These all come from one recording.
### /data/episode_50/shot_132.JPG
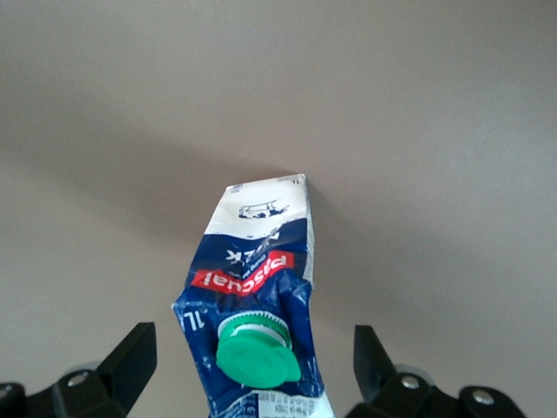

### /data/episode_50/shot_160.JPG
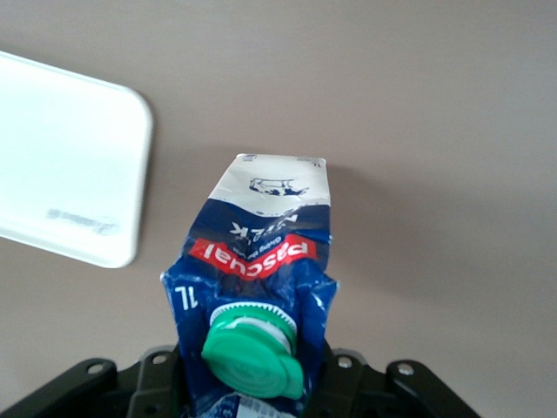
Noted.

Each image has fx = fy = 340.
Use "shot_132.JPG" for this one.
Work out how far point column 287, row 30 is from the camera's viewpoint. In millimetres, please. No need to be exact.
270

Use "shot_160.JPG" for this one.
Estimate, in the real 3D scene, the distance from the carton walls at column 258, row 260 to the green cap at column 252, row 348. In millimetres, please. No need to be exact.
37

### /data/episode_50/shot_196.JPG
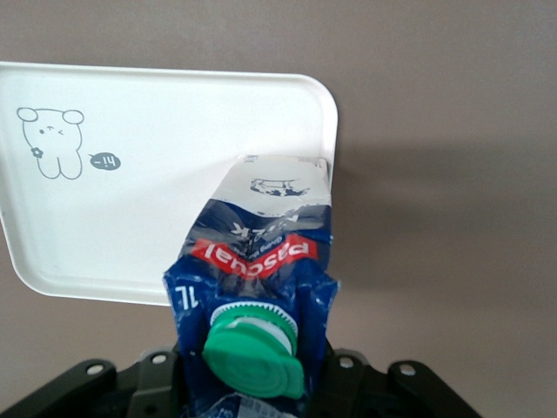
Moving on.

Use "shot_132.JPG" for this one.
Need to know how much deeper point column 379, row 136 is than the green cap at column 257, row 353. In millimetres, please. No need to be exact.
166

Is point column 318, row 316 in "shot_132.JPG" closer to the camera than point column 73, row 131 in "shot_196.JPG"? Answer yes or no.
No

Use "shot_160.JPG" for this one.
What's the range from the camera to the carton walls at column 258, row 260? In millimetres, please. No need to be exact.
136

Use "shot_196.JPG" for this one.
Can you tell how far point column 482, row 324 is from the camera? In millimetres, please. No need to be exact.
332

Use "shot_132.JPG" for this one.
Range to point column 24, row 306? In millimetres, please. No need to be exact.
367

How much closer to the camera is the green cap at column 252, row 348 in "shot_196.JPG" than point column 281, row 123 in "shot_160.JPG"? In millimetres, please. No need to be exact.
247

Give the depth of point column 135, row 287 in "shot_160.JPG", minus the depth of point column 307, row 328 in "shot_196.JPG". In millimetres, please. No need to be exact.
320

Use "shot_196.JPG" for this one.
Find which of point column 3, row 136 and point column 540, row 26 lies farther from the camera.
point column 3, row 136

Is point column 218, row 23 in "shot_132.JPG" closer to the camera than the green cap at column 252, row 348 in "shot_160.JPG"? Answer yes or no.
No

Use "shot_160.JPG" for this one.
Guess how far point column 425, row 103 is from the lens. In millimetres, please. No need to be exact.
327

